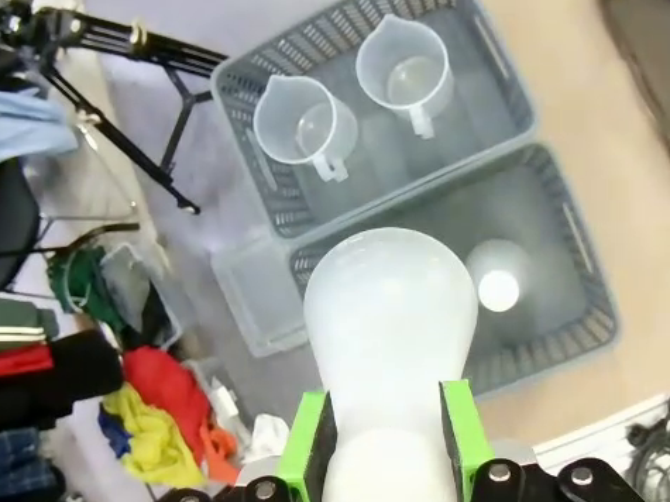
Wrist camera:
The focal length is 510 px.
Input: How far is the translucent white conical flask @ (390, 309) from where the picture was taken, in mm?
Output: Roughly 187 millimetres.
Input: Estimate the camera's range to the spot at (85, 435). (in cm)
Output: Depth: 198 centimetres.
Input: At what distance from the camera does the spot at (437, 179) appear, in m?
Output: 0.49 metres.
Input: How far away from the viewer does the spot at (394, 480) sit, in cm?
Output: 12 centimetres from the camera.
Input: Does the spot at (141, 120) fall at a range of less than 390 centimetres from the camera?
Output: Yes.
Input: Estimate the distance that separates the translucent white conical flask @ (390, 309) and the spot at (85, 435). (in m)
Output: About 2.26 metres apart.
